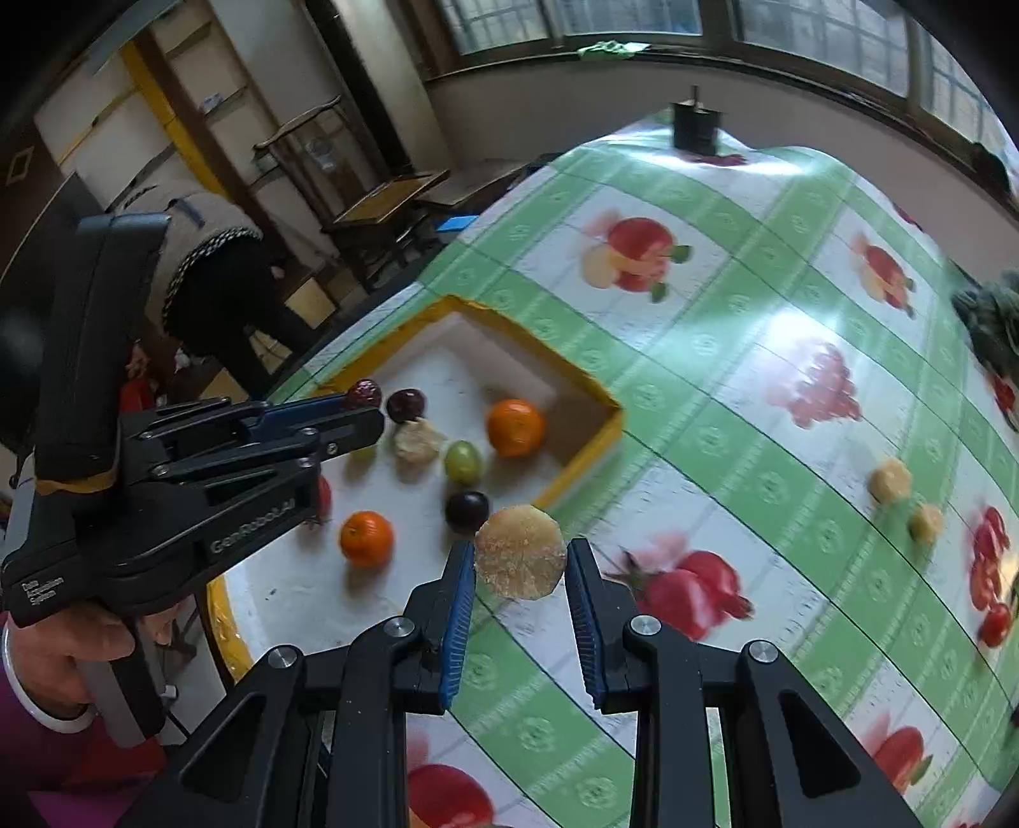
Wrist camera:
Do you know how wide the small orange at (514, 423) is (millimeters)? Roughly is fine. Don't use digits. thirty-five millimetres
Quick one: depth of the dark red fruit at (362, 395) (millimeters)? Roughly is fine. Don't use digits. one hundred eighty-four millimetres
From this vantage point, how far off is the small orange at (514, 423) (millimeters)? Roughly is fine. Don't use digits. two hundred thirty millimetres
